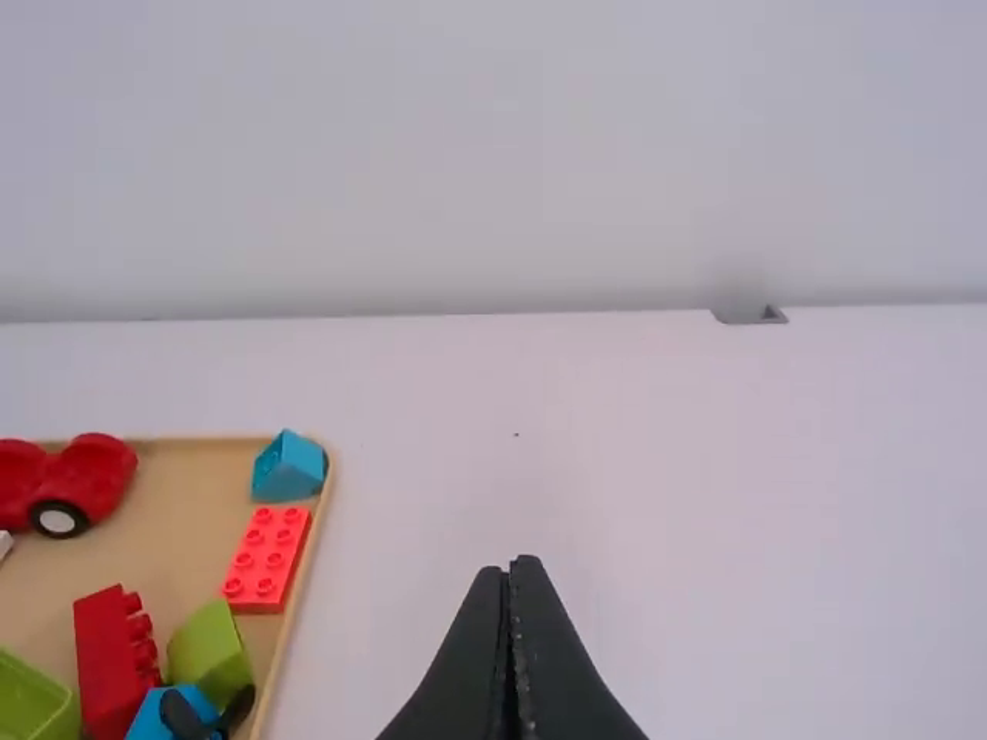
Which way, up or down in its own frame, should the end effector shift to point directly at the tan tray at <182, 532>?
down
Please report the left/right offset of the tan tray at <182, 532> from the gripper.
0.185 m to the left
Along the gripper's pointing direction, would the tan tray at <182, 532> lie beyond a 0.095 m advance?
yep
